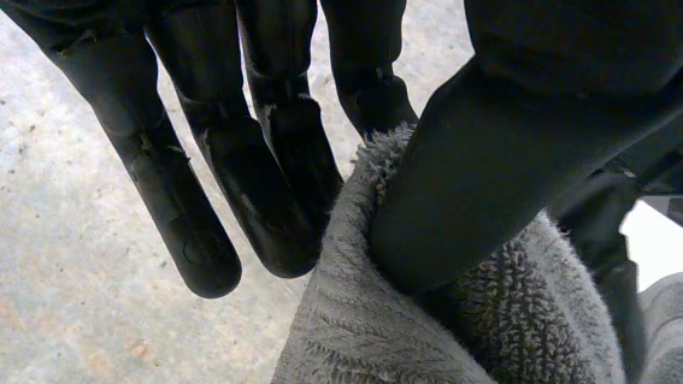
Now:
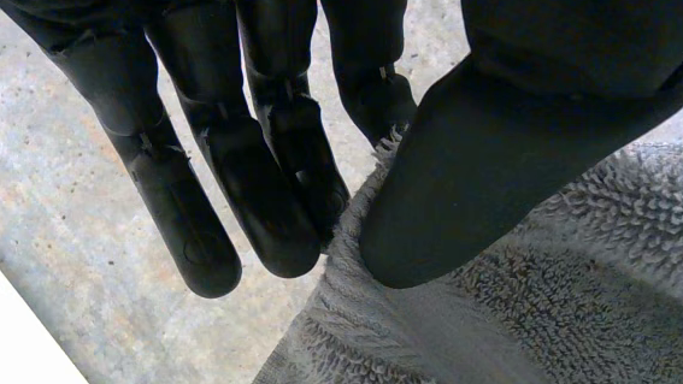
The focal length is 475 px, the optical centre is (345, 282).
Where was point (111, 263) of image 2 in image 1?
out of view
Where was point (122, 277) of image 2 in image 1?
out of view
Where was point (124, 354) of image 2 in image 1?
out of view
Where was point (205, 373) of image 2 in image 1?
out of view
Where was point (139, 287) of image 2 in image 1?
out of view
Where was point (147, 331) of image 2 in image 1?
out of view
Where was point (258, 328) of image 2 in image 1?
out of view
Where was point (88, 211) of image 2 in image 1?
out of view
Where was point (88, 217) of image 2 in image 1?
out of view
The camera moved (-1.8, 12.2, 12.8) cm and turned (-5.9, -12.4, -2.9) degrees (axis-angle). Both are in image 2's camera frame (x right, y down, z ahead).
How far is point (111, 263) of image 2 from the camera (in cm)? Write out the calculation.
Match in image 1: out of view, so can't triangulate
Estimated depth ≈ 65.5 cm
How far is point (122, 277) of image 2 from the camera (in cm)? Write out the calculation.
Match in image 1: out of view, so can't triangulate
Estimated depth ≈ 65.4 cm
